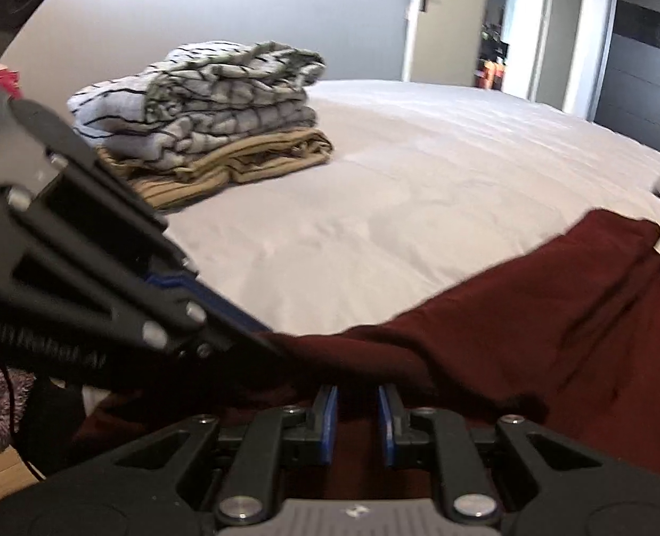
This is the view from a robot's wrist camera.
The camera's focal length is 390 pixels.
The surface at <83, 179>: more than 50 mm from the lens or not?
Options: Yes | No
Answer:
Yes
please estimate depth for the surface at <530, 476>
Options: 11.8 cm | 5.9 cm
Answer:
5.9 cm
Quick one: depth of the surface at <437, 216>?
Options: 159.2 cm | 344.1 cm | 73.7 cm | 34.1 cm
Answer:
34.1 cm
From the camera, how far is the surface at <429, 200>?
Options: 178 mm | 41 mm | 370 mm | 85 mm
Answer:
370 mm
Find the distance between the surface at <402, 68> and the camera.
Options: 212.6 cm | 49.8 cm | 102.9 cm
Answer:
212.6 cm
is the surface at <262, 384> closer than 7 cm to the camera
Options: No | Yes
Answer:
No
